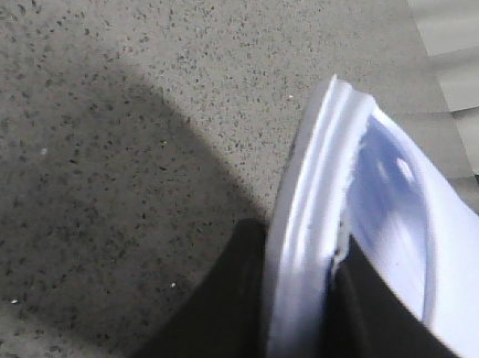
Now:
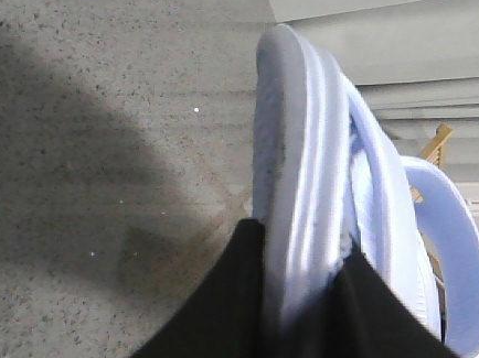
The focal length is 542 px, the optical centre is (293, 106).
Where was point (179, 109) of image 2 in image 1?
hidden
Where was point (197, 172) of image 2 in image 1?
hidden
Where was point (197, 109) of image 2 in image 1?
hidden
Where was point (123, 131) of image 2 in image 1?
hidden
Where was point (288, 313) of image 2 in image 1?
moved
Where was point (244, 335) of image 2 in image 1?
on the gripper
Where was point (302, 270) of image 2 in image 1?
moved
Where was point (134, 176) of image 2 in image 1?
hidden
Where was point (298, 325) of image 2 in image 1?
moved
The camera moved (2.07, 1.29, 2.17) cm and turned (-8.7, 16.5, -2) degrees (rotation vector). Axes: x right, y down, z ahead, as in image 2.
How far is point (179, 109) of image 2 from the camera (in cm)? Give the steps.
Same point in image 1: hidden, so can't triangulate
Estimated depth ≈ 44.5 cm
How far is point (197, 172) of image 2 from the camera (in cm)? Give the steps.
Same point in image 1: hidden, so can't triangulate
Estimated depth ≈ 48.1 cm
